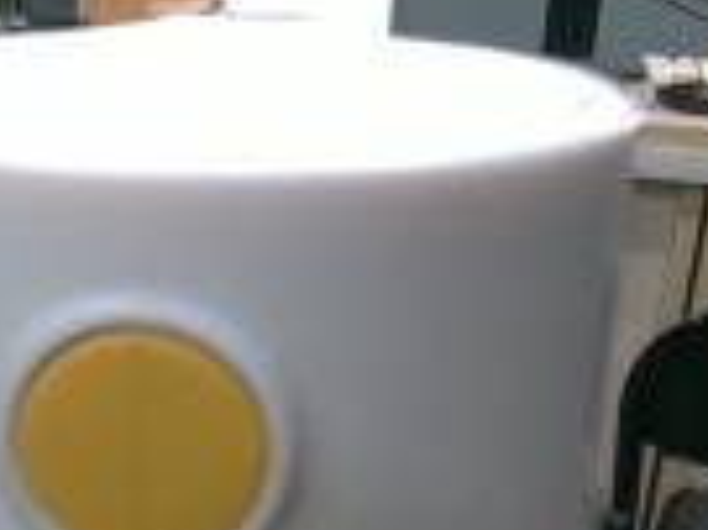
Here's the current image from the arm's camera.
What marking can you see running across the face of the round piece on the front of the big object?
A faint straight vertical line runs down its middle.

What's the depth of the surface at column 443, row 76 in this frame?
72 mm

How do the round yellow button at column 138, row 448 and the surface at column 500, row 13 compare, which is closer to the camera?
the round yellow button at column 138, row 448

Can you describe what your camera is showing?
A large, pale, rounded object with a round yellow disc on its front fills most of the view, with a desk and part of a black chair blurred in the background.

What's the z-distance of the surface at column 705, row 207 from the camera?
1439 mm

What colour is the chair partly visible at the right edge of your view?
The chair is black.

